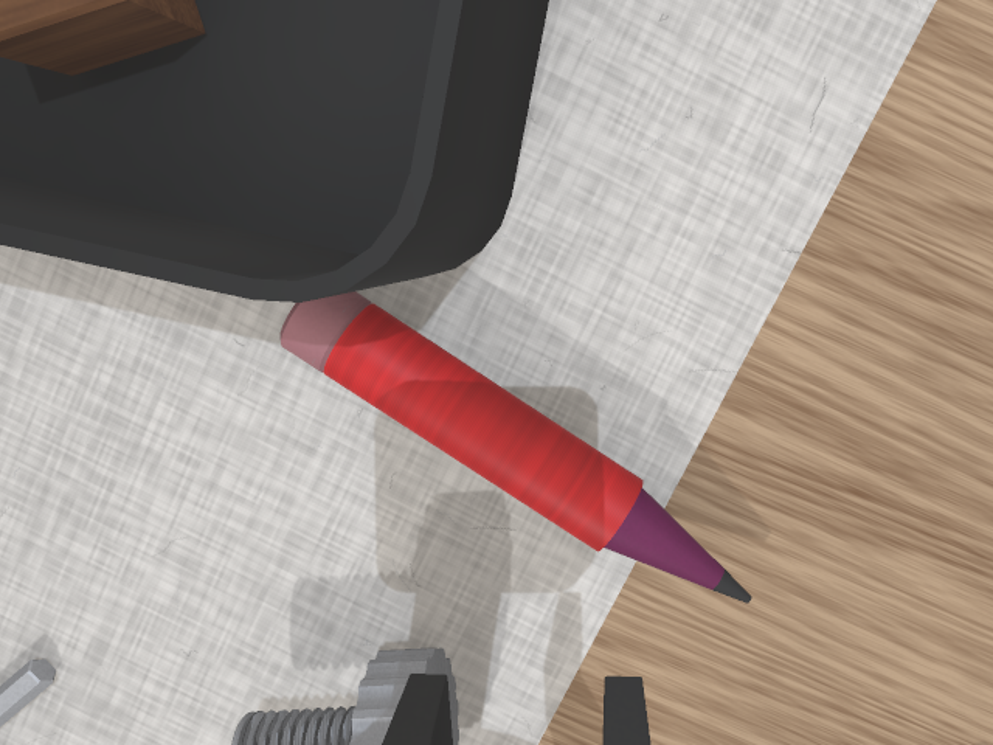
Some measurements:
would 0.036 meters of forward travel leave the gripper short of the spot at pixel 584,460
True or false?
true
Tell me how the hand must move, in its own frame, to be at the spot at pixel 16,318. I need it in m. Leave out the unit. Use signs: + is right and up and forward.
(-0.124, 0.010, 0.108)
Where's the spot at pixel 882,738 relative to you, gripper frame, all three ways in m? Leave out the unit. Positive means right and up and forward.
(0.072, -0.082, 0.076)
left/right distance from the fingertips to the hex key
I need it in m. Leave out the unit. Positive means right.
-0.131
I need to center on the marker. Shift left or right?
left
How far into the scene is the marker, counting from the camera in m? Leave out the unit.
0.183
